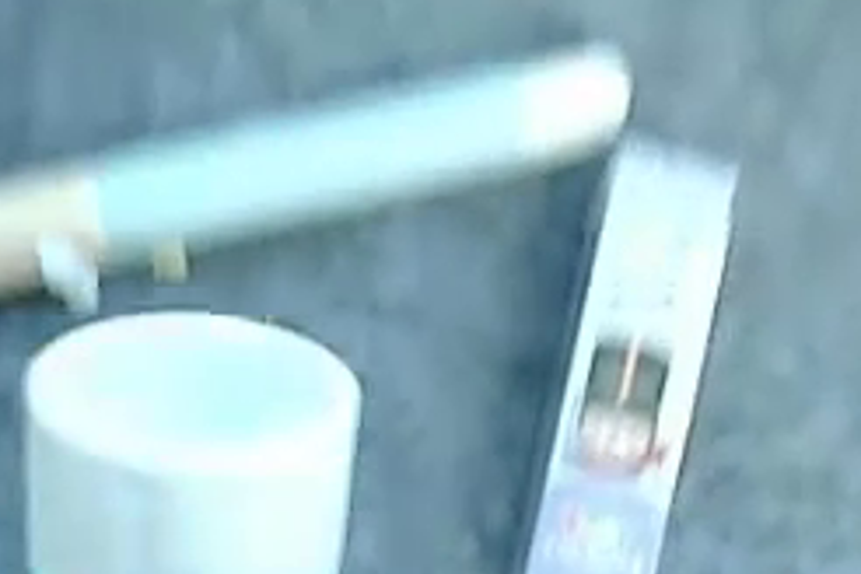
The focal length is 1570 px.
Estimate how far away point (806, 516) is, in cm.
21.4
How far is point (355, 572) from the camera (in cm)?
21.4
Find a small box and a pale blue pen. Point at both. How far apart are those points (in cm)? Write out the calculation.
Small box: pixel (610, 449), depth ≈ 20.0 cm
Pale blue pen: pixel (166, 197), depth ≈ 21.0 cm
Gap in the image plane ≈ 6.6 cm
Depth gap = 21.0 − 20.0 = 1.0 cm
Total distance = √(gap in the image plane² + depth gap²) = √(6.6² + 1.0²) = 6.7 cm
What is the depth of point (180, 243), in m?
0.21
